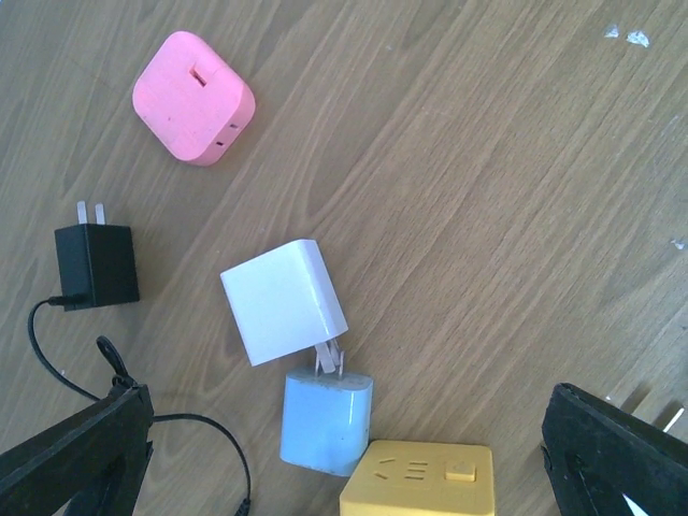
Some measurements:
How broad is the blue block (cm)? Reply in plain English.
It's about 4.2 centimeters across.
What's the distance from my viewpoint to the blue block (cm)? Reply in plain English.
Around 19.9 centimeters.
